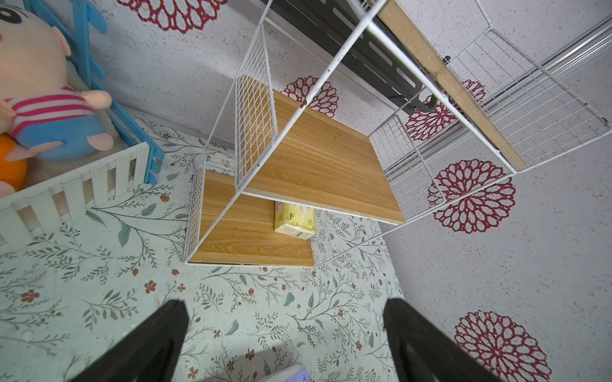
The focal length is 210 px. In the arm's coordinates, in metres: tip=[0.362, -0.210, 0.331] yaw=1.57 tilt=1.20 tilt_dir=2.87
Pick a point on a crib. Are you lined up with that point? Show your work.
Crib: at (64, 206)
Going straight down, the gripper lands at: (164, 345)
Error right in the picture ≈ -0.175 m
Error up in the picture ≈ 0.140 m
Picture right, in the arm's axes = (cos(yaw), sin(yaw)) = (cos(1.57), sin(1.57)) = (0.001, 1.000)
Picture up, in the arm's axes = (-sin(yaw), cos(yaw)) = (-1.000, 0.001)
Move = error right × picture right + error up × picture up = -0.175 × (0.001, 1.000) + 0.140 × (-1.000, 0.001) = (-0.140, -0.175) m
New position = tip + move = (0.362, -0.210) + (-0.140, -0.175) = (0.222, -0.385) m
Distance to move = √((-0.140)² + (-0.175)²) = 0.224 m
Lined up (within 0.02 m)? 0.224 ≥ 0.02, so no
